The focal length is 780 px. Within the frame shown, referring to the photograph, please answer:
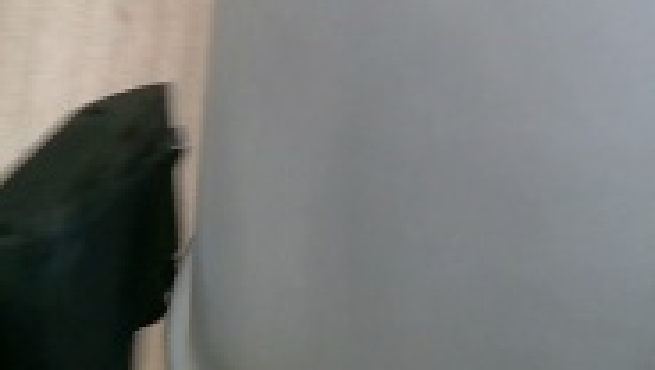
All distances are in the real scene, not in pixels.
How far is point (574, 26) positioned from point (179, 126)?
111 mm

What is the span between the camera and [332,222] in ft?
0.165

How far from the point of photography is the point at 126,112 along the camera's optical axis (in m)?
0.078

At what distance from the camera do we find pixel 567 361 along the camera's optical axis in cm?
4.9

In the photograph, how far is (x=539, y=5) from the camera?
4.0 centimetres

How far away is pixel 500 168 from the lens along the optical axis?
0.146 ft

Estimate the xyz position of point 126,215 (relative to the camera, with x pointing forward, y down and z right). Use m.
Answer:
(0.069, 0.002, -0.017)

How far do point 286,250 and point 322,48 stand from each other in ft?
0.048

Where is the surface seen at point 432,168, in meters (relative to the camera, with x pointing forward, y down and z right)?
(0.046, -0.001, 0.006)

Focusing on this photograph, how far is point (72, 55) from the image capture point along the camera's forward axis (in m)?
0.144

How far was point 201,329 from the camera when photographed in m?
0.066

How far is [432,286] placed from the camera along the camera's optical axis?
4.9cm

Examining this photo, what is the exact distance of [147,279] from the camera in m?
0.074

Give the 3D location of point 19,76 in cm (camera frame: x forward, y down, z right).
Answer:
(14.3, -2.0, -5.5)

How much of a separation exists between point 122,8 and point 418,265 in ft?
0.370

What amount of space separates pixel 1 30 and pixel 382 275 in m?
0.118

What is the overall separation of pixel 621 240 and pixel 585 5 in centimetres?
1.5
